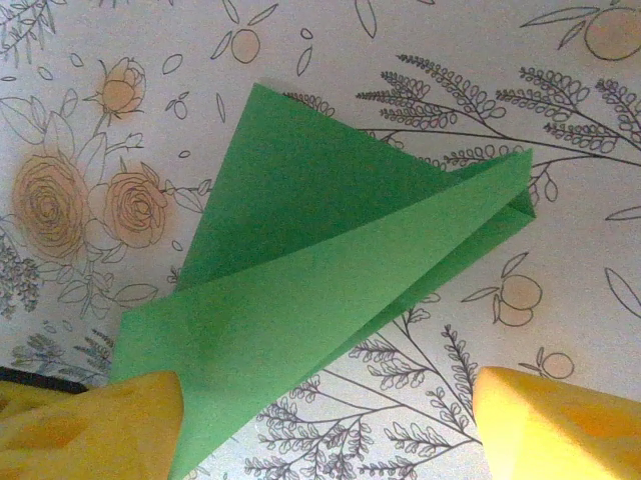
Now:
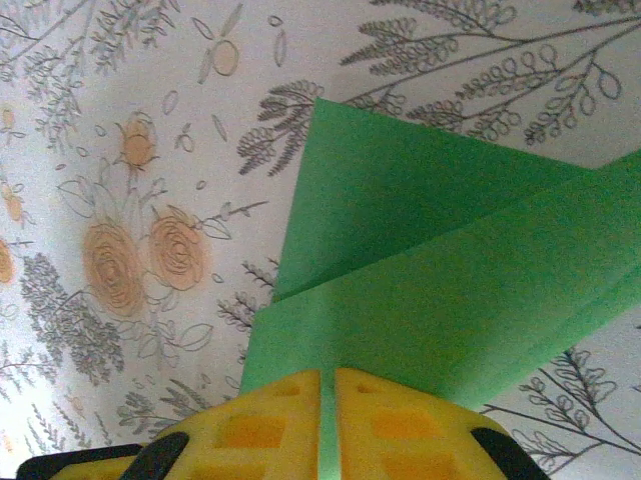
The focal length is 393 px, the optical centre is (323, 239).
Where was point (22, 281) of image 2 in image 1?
out of view
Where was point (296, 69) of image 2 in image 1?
[314, 84]
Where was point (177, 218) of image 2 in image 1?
[148, 177]
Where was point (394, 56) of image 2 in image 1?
[404, 108]
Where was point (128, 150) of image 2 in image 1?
[107, 92]
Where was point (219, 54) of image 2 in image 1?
[240, 40]
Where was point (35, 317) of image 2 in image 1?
out of view
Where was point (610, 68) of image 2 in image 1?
[554, 179]
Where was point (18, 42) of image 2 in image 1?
out of view
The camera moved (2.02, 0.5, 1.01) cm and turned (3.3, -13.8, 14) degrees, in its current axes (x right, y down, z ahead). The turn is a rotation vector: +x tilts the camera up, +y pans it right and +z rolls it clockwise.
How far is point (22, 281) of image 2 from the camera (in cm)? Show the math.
Same point in image 1: out of view, so can't triangulate
Estimated depth ≈ 20.1 cm
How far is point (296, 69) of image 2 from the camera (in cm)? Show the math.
Same point in image 1: (314, 84)
Lens distortion: small
Without the rotation = (314, 84) rotated by (-3.3, 13.8, -14) degrees = (374, 103)
Disparity in x = 374 - 296 = 78 px
Pixels from centre = 374 - 323 = 51 px
Depth = (focal length × move right - pixels from centre × move ahead) / disparity = (393 × 2.02 - 51 × 1.01) / 78 = (793.86 - 51.51) / 78 = 742.35 / 78 = 9.5 cm
